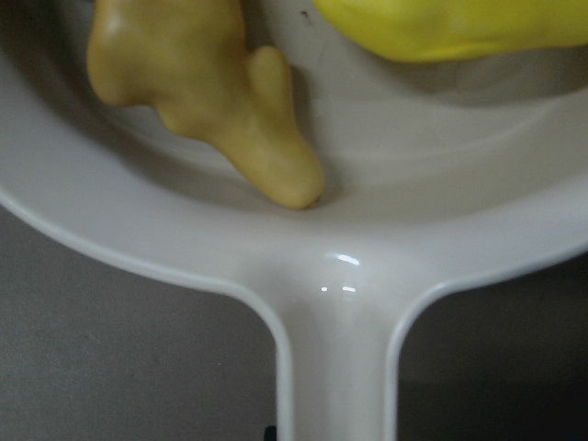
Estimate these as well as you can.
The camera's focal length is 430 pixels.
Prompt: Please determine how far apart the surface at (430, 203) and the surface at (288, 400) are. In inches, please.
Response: About 3.0 inches apart.

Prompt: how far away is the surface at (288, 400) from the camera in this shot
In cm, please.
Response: I'd say 12.3 centimetres.

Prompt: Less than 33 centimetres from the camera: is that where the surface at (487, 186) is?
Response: Yes.

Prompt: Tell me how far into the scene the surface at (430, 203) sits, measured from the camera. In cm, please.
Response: 14.1 centimetres, roughly.

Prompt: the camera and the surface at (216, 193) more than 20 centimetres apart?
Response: No.

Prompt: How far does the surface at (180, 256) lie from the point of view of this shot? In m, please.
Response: It's roughly 0.115 metres from the lens.

